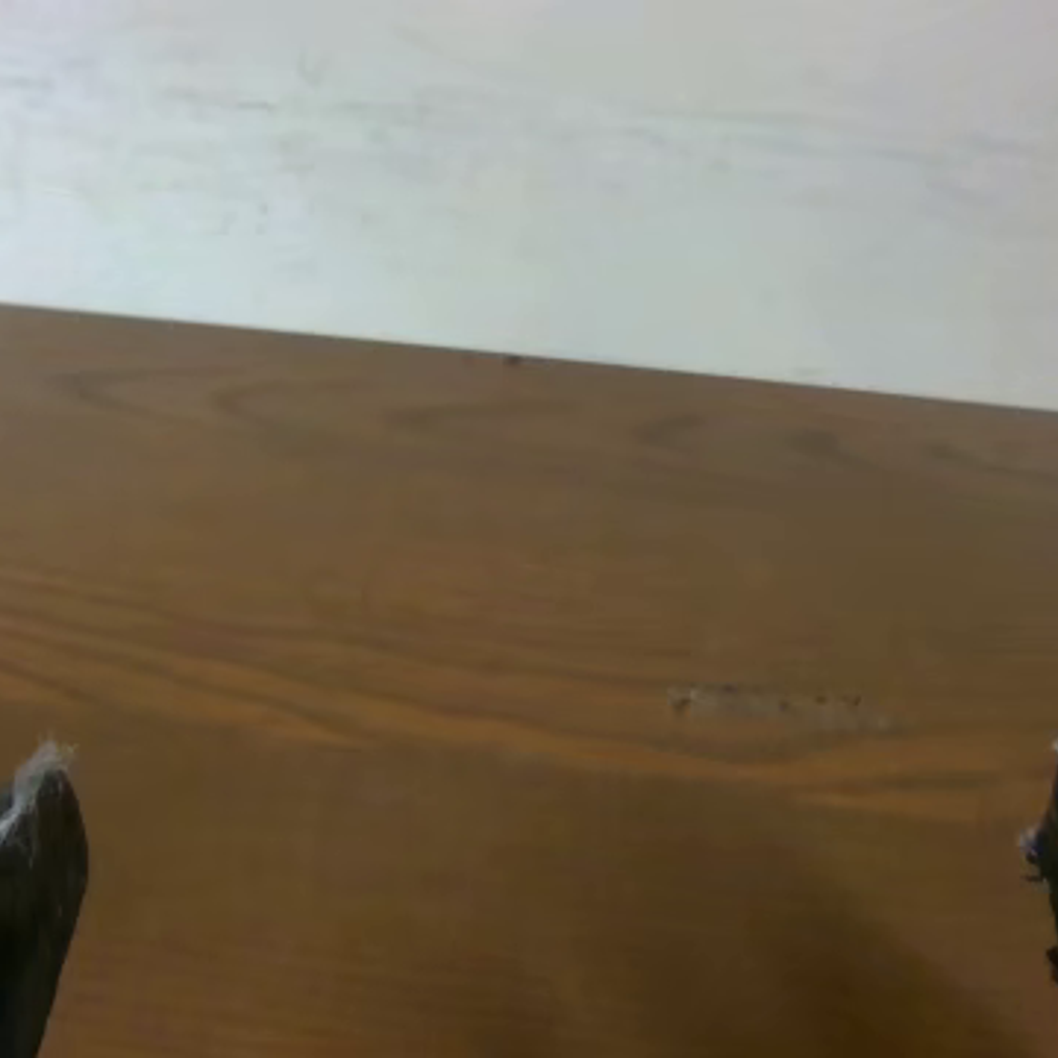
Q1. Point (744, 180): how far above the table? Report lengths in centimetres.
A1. Roughly 12.0 cm.

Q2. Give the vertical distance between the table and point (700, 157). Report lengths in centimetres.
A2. Roughly 13.0 cm.

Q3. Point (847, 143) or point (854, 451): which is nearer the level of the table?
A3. Point (854, 451).

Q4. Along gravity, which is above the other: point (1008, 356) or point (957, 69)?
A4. Point (957, 69).

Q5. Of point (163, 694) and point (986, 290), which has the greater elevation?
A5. Point (986, 290).

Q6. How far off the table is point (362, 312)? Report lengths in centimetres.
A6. Roughly 2.0 cm.

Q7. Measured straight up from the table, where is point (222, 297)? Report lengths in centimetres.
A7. Roughly 2.0 cm.

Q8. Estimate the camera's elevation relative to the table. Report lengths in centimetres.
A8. Roughly 24.2 cm.

